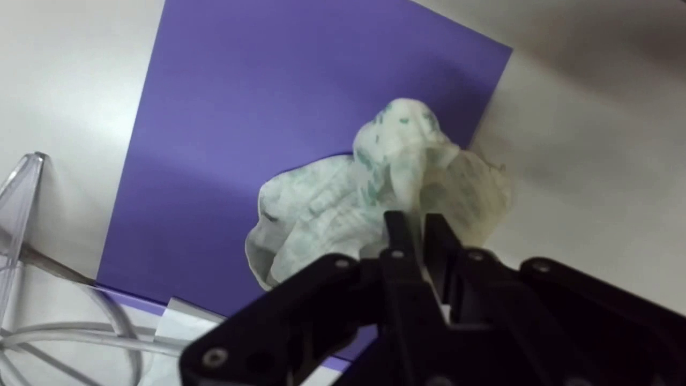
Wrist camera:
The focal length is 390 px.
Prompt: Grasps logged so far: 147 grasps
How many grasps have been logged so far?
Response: 147 grasps

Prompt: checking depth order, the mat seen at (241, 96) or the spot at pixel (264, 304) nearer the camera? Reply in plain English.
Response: the spot at pixel (264, 304)

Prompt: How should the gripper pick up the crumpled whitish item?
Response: Pinch a raised fold gently, lift slowly.

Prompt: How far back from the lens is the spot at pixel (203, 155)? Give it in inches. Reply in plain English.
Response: It's about 12.7 inches away.

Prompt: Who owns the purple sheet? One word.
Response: Unknown

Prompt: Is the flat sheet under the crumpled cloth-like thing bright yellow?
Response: No, it's purple.

